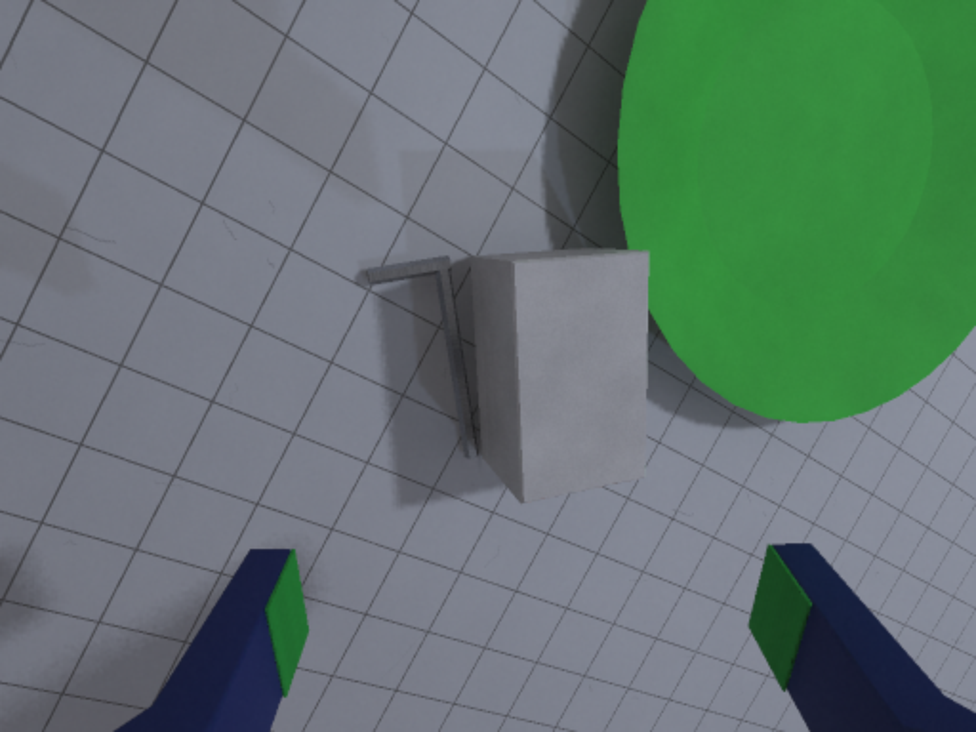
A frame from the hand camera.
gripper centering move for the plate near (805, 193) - Right 13.1 cm; up 6.4 cm
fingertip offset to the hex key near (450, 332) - Left 2.2 cm; up 2.1 cm; forward 10.3 cm
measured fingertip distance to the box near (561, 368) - 7.7 cm
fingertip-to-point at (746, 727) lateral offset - Right 13.8 cm
